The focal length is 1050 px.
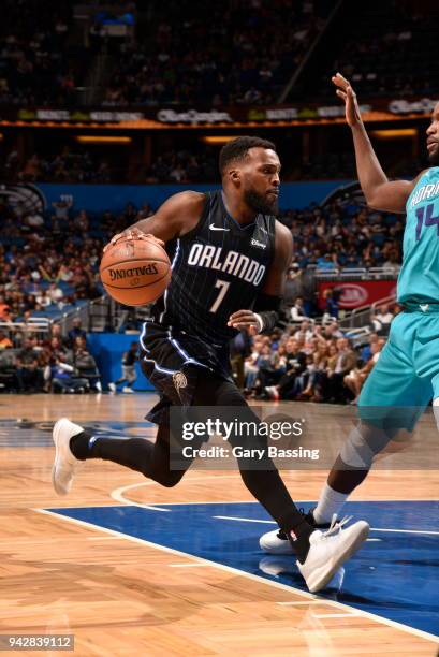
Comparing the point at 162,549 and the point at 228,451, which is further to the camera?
the point at 228,451

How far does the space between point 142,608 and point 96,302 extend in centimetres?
2323

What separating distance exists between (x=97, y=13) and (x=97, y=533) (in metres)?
37.6

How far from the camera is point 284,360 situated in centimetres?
2078

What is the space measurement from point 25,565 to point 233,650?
1722 millimetres

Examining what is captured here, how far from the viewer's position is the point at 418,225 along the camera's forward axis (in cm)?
472

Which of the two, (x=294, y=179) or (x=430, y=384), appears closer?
(x=430, y=384)

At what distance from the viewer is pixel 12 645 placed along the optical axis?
347cm

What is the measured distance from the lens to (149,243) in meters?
4.94

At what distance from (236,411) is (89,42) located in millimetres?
37601

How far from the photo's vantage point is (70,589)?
445cm

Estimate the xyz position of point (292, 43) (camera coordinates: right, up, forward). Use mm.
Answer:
(2617, 10220, 37562)

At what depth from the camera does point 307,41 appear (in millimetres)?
37156

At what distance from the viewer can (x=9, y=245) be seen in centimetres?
3388

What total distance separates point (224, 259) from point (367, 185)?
0.79 m

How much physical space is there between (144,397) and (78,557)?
16678 millimetres

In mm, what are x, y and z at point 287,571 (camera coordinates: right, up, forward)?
(326, -1171, 5043)

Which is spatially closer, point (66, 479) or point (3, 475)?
point (66, 479)

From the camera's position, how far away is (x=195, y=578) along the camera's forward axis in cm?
478

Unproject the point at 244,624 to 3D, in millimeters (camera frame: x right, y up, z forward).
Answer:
(92, -1106, 3918)

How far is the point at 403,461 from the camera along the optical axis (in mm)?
10562

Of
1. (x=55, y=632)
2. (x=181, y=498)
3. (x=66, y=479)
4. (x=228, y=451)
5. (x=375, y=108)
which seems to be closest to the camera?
(x=55, y=632)

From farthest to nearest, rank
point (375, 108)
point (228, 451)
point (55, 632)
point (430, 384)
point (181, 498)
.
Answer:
1. point (375, 108)
2. point (228, 451)
3. point (181, 498)
4. point (430, 384)
5. point (55, 632)
